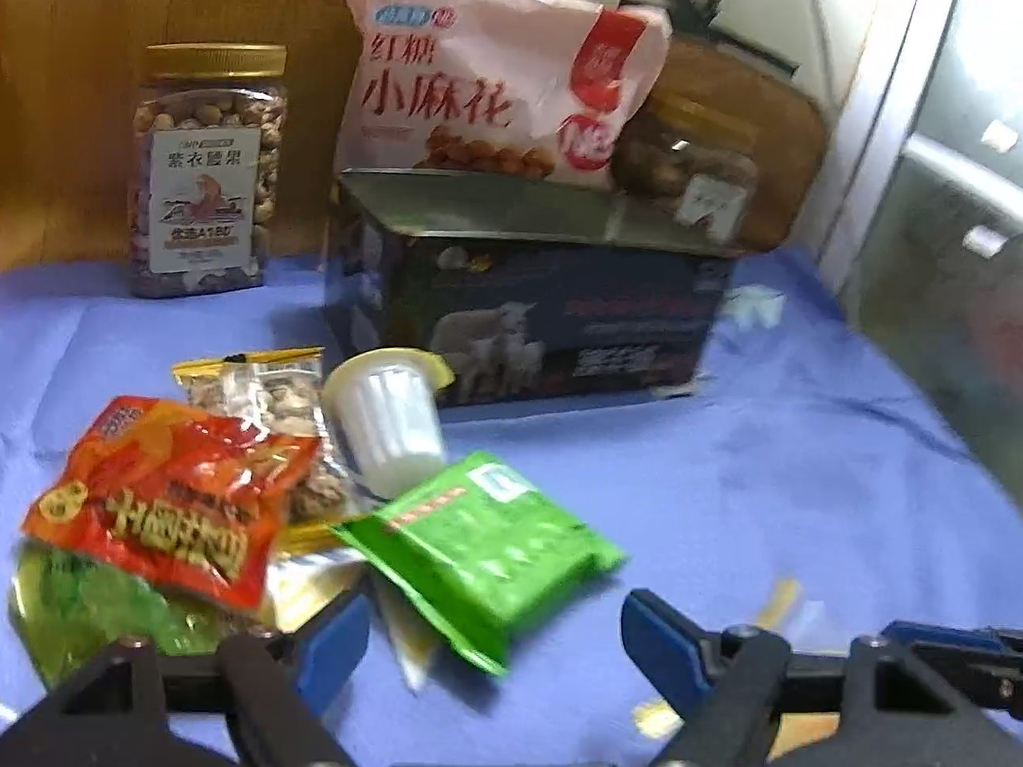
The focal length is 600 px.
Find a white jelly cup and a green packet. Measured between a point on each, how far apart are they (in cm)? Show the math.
White jelly cup: at (390, 414), depth ≈ 20.6 cm
Green packet: at (489, 546), depth ≈ 18.5 cm
Difference across the image ≈ 5.6 cm
Depth difference = 20.6 − 18.5 = 2.1 cm
Straight-line distance = √(difference across the image² + depth difference²) = √(5.6² + 2.1²) = 6.0 cm
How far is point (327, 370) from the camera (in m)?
0.276
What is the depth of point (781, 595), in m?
0.221
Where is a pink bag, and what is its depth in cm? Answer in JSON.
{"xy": [489, 92], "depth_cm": 32.5}
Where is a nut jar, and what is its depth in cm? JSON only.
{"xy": [206, 171], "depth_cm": 27.2}
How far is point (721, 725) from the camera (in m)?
0.068
